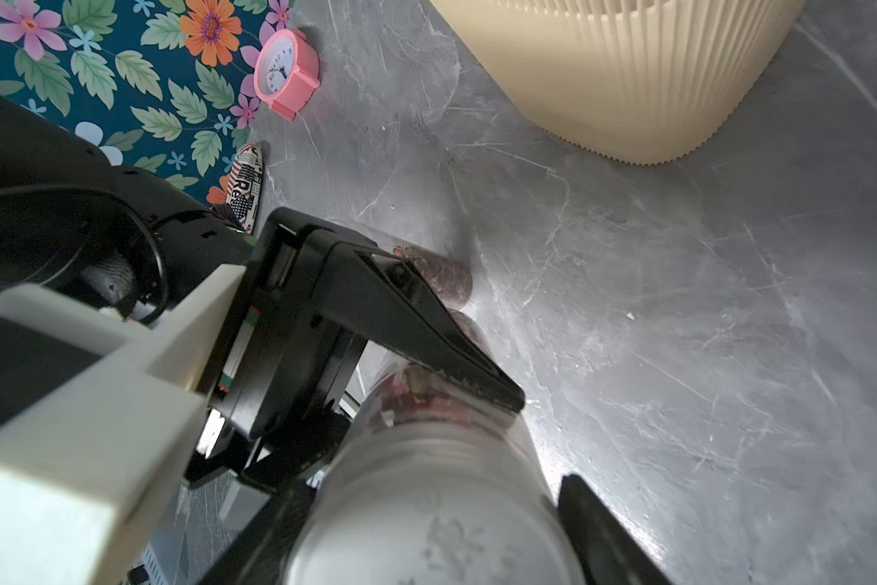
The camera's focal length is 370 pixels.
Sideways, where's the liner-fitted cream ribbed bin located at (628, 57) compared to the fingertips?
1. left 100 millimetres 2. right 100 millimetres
2
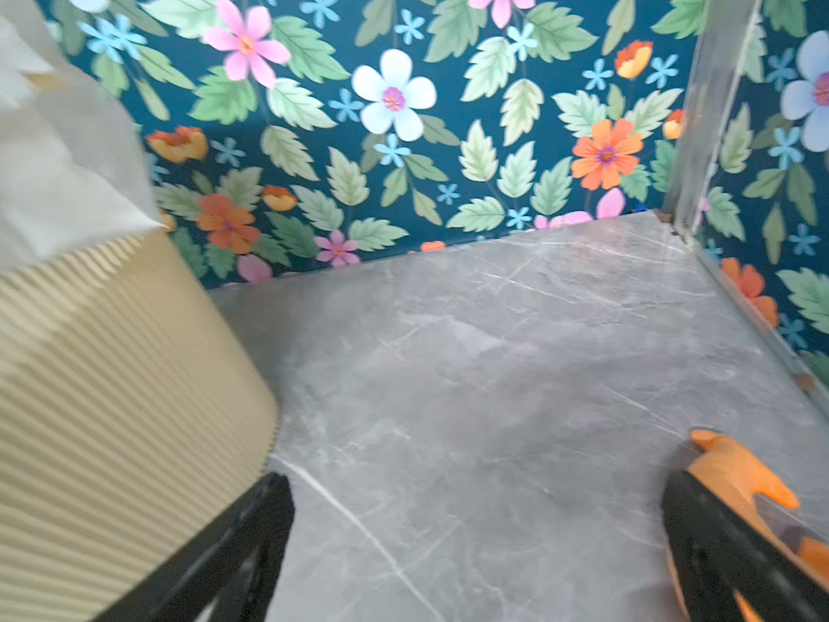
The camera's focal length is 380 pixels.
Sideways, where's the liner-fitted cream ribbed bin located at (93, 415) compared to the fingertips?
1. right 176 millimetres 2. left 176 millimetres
2
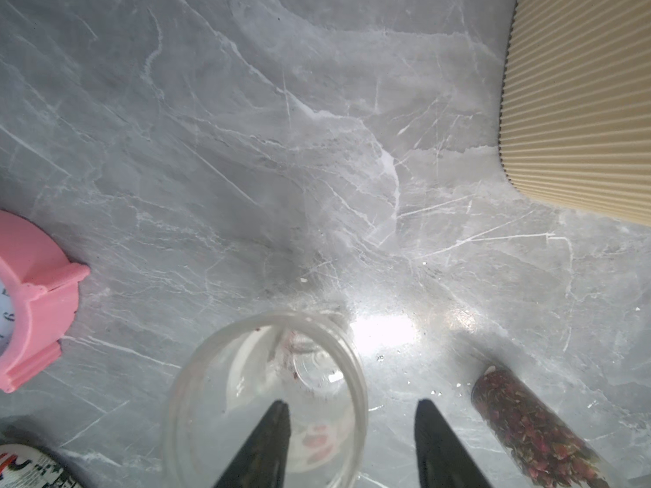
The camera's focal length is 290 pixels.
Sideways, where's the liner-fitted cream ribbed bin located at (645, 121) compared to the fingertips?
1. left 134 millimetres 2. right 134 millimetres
2
